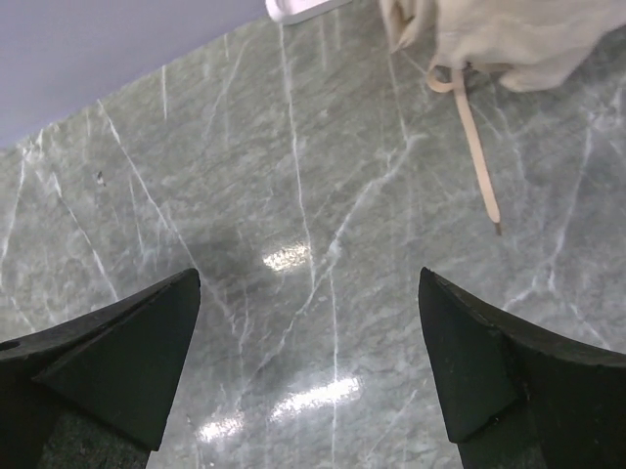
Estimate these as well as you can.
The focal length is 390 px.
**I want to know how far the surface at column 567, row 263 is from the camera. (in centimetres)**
37

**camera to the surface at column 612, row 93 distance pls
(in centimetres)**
37

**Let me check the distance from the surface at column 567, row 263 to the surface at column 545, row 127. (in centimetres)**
14

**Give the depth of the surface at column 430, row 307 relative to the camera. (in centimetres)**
13

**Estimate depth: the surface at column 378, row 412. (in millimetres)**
403

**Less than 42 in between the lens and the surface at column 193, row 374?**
Yes

